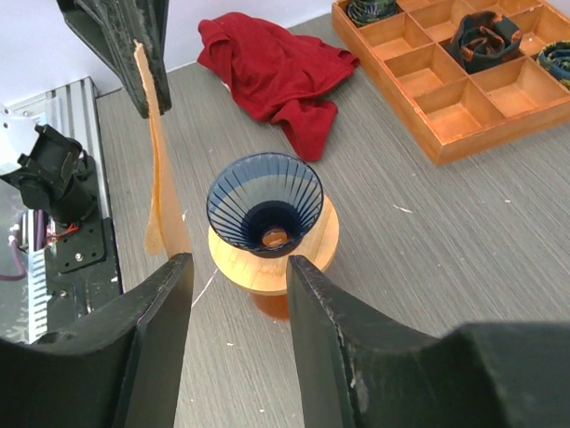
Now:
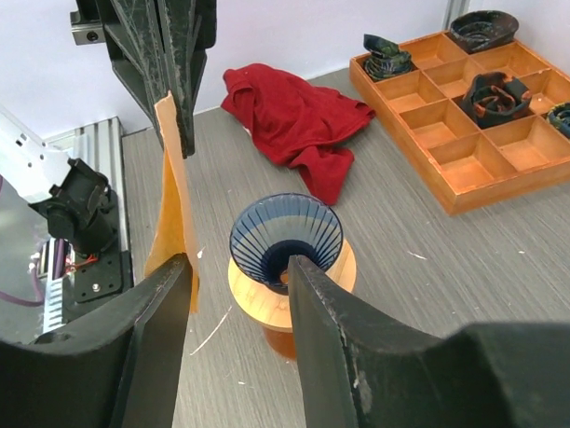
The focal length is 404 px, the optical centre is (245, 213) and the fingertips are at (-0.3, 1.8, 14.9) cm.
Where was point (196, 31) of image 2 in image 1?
out of view
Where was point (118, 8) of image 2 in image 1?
out of view
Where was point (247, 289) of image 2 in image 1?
[228, 255]
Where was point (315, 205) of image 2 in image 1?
[294, 164]
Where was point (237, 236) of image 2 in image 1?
[215, 200]
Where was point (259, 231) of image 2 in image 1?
[238, 194]
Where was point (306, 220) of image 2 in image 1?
[286, 180]
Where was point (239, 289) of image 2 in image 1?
[221, 255]
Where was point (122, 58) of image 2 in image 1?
[74, 7]
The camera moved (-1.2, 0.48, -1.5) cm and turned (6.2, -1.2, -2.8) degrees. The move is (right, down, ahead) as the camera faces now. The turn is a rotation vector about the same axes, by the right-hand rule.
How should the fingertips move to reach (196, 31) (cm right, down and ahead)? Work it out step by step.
In image 1: out of view, so can't triangulate
Depth by eye: about 20.4 cm
Right of the camera = (x - centre x) * depth / focal length = (196 - 245) * 20.4 / 404 = -2.5 cm
Down from the camera = (y - centre y) * depth / focal length = (31 - 213) * 20.4 / 404 = -9.2 cm
Offset = (right, down, depth) - fingertips = (-2.5, -9.2, 20.4) - (-0.3, 1.8, 14.9) = (-2.2, -11.0, 5.5) cm
Between the fingers? no
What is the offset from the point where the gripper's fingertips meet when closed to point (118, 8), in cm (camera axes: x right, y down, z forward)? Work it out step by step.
In image 1: out of view, so can't triangulate
Depth by eye: about 16.8 cm
Right of the camera = (x - centre x) * depth / focal length = (118 - 245) * 16.8 / 404 = -5.3 cm
Down from the camera = (y - centre y) * depth / focal length = (8 - 213) * 16.8 / 404 = -8.5 cm
Offset = (right, down, depth) - fingertips = (-5.3, -8.5, 16.8) - (-0.3, 1.8, 14.9) = (-5.0, -10.3, 1.9) cm
Between the fingers? no
